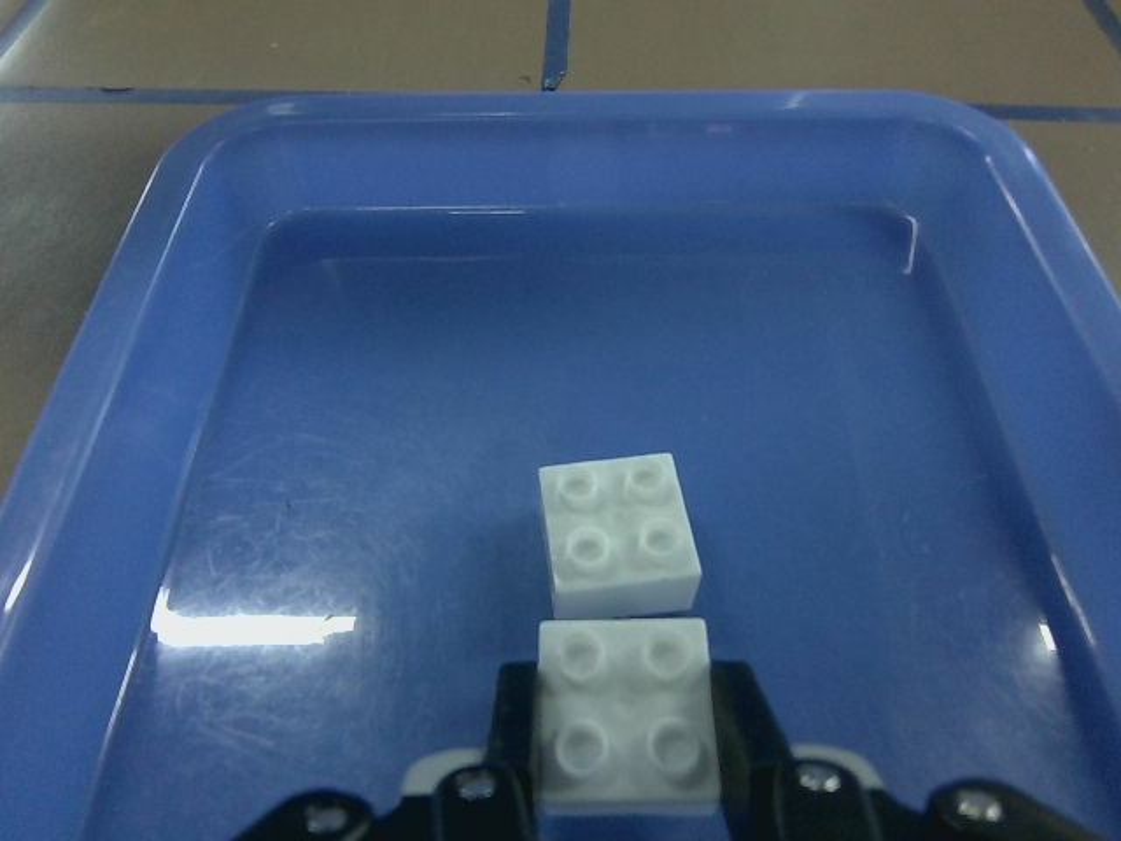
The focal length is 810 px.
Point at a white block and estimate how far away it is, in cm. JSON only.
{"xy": [617, 521], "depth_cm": 18.1}
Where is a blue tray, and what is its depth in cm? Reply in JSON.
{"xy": [375, 307], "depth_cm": 24.9}
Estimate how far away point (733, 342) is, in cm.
24.0
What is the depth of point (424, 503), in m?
0.208
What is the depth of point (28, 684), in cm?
16.4
